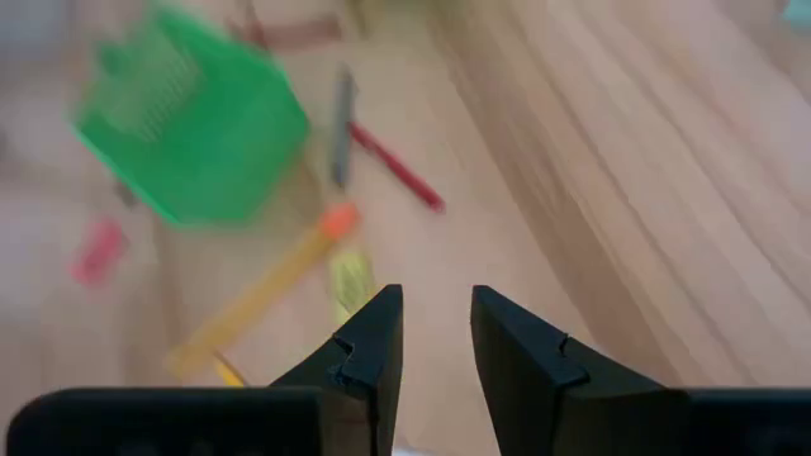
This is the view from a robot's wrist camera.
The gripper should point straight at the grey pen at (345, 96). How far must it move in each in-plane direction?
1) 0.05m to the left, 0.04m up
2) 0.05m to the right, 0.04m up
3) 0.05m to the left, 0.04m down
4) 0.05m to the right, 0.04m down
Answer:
1) 0.05m to the left, 0.04m up
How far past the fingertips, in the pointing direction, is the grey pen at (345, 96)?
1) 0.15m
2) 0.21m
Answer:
2) 0.21m
